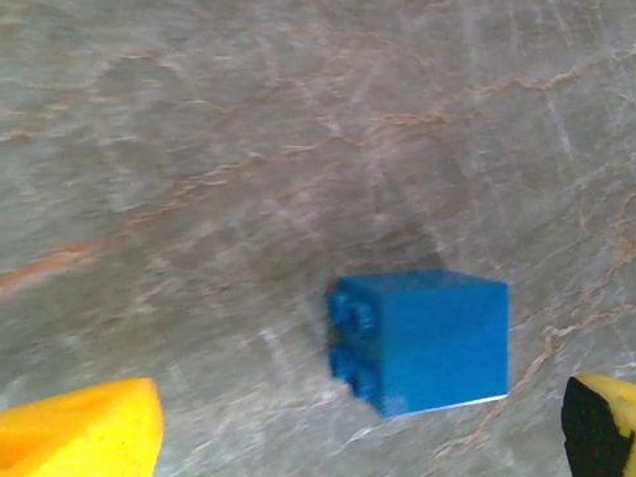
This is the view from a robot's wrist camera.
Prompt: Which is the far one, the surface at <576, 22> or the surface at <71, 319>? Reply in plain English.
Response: The surface at <576, 22>, by depth.

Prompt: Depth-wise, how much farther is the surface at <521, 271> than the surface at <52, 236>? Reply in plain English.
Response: The surface at <521, 271> is 1.8 inches farther back.

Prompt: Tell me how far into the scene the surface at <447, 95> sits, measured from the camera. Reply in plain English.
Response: It's roughly 6.4 inches from the lens.

